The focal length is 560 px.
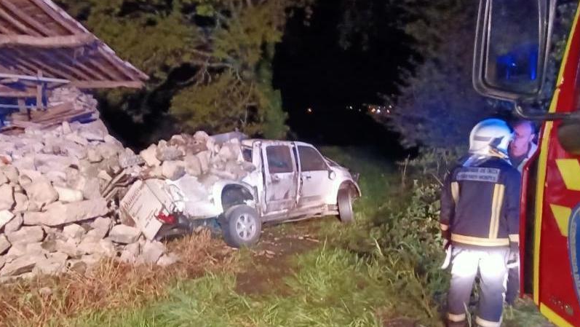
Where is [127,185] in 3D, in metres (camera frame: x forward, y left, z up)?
(7.27, 2.12, -0.28)

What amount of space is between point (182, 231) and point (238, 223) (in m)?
0.76

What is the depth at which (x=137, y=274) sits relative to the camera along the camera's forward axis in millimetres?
5763

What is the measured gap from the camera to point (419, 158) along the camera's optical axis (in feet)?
27.8

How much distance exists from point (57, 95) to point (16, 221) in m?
3.91

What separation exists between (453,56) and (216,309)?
5.84 m

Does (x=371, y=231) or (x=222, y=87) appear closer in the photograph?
(x=371, y=231)

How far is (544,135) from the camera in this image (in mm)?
1934

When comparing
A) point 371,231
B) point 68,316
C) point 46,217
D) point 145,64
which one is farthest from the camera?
point 145,64

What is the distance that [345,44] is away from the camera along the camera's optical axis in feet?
49.2

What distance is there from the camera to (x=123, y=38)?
1386 centimetres

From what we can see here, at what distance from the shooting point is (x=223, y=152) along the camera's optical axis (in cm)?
823

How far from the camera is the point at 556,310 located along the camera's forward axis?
183 centimetres

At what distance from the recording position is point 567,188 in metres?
1.73

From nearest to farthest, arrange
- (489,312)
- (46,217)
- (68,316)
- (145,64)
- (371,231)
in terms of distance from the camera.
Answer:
(489,312) < (68,316) < (46,217) < (371,231) < (145,64)

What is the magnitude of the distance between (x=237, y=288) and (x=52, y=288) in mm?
1803

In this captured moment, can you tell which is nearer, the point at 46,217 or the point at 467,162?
the point at 467,162

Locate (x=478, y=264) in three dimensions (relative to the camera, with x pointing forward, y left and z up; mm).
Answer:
(4051, -1350, -724)

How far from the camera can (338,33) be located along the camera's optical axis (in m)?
17.5

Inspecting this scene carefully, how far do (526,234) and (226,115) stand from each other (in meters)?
13.1

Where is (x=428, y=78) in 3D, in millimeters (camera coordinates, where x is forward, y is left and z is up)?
(9027, -2227, 1375)

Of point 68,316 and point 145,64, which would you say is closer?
point 68,316

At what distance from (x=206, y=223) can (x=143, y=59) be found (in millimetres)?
7831
